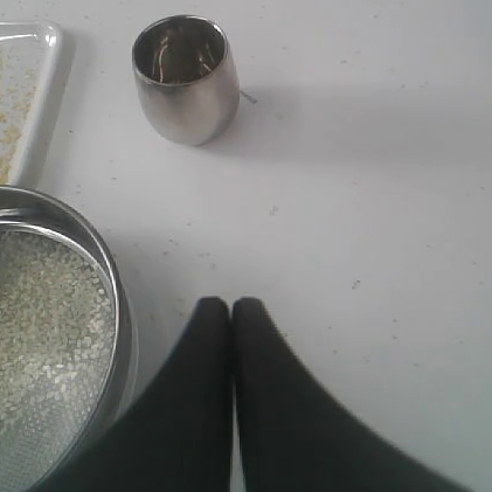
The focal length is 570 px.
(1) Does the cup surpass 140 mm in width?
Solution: nope
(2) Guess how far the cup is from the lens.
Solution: 441 mm
